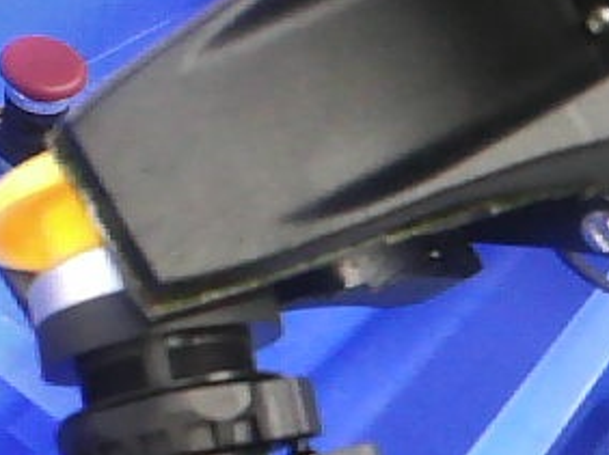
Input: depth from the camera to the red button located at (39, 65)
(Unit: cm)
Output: approximately 46.0 cm
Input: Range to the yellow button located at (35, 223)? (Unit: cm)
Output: approximately 11.5 cm
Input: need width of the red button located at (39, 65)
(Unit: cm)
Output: approximately 3.7 cm
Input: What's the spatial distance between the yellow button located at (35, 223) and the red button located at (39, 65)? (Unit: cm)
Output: approximately 36.5 cm
